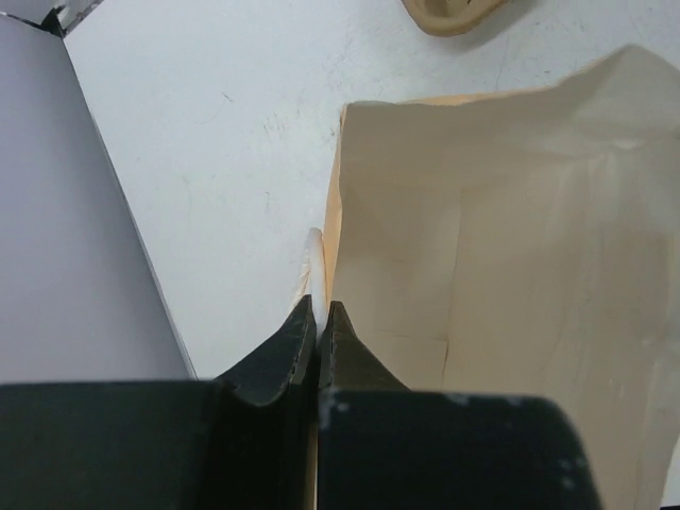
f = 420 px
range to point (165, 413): 3.2 cm
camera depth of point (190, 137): 48.2 cm
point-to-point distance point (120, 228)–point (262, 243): 24.2 cm
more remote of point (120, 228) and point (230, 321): Point (120, 228)
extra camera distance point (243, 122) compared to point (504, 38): 10.7 cm
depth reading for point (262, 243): 46.3 cm
